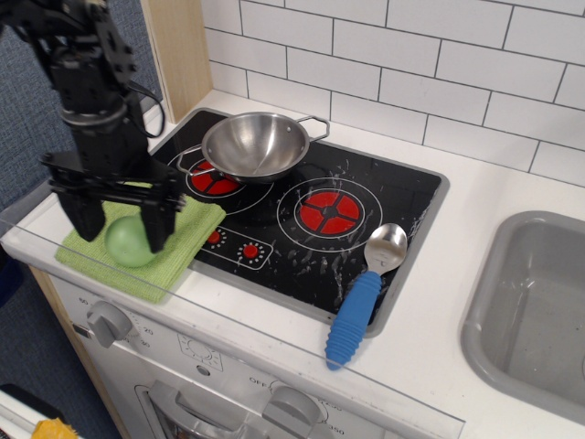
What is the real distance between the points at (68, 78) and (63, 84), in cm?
0.6
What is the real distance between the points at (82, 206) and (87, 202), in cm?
1.0
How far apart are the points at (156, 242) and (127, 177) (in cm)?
5.4
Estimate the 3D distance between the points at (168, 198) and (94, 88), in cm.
8.7
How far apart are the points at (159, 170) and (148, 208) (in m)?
0.03
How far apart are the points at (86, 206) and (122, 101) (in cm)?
9.5
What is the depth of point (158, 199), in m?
0.37
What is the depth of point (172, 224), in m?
0.41
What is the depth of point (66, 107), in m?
0.34
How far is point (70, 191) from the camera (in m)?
0.39
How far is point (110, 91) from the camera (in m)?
0.34
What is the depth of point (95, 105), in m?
0.34
